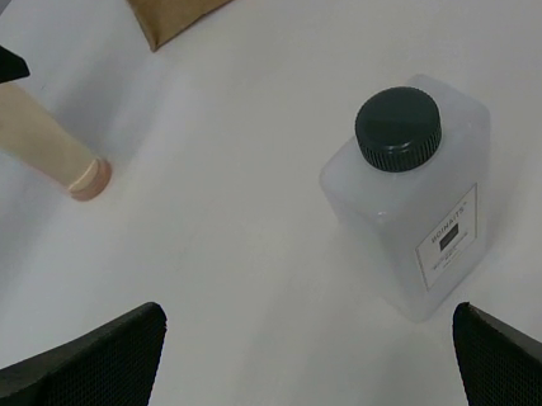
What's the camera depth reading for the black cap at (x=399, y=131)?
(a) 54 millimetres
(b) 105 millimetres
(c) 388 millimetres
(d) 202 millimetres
d

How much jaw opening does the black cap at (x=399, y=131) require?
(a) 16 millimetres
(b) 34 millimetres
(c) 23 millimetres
b

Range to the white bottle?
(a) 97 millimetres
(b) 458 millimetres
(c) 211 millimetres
c

